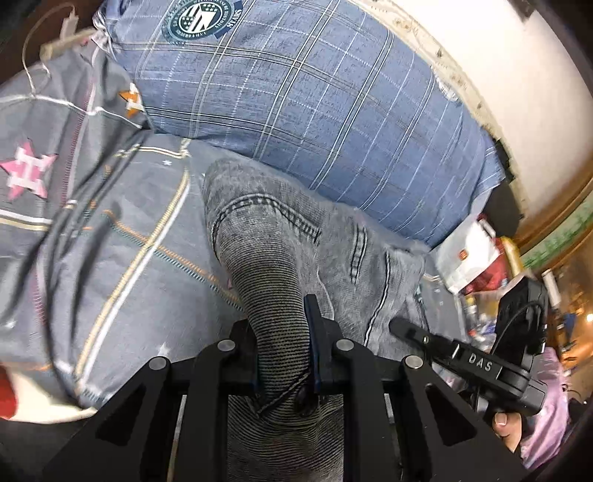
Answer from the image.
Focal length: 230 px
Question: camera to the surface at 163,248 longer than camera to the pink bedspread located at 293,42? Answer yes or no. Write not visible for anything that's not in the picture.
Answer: not visible

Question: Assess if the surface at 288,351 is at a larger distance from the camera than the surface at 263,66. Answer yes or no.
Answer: No.

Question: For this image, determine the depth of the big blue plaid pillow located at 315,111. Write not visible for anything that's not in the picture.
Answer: 16.2 inches.

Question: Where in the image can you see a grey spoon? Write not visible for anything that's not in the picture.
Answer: not visible

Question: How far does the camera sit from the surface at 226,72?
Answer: I'd say 13.2 inches.

